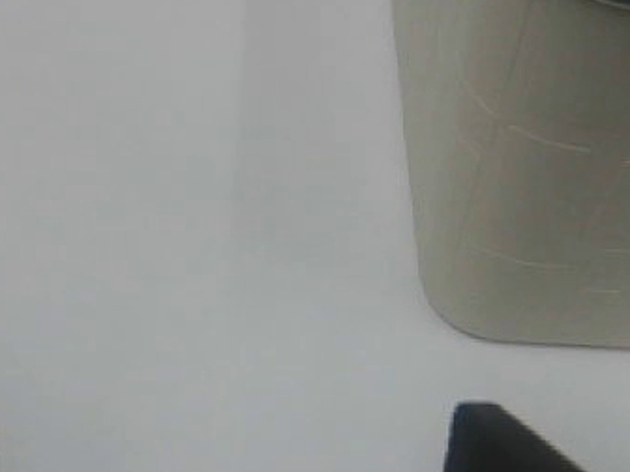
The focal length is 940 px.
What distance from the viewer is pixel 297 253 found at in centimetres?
44.2

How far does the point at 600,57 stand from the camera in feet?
0.959

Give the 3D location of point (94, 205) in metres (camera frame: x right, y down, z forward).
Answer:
(-0.108, -0.015, 0.450)

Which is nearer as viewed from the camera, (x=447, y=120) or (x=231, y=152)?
(x=447, y=120)

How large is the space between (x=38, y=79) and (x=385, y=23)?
0.202 meters

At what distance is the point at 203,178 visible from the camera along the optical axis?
0.467m

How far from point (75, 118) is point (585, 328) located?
270 millimetres

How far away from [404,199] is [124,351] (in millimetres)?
159

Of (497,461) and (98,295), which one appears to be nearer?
(497,461)

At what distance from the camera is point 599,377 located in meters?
0.416

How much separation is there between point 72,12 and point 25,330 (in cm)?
22.2

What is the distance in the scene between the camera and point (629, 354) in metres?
0.424

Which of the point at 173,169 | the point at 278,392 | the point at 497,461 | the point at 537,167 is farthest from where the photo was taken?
the point at 173,169

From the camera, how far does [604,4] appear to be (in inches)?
10.92

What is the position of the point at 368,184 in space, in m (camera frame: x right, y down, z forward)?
(0.026, -0.026, 0.474)

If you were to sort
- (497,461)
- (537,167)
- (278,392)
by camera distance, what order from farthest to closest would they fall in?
1. (278,392)
2. (537,167)
3. (497,461)

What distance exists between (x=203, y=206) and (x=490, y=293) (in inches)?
5.67

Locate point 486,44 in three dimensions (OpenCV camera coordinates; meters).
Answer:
(0.056, -0.064, 0.320)

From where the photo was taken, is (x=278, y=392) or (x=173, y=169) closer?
(x=278, y=392)

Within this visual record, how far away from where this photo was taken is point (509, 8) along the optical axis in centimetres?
30.1

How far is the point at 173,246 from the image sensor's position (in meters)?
0.439

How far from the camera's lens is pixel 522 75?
0.312m

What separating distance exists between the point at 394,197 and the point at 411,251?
3.4cm
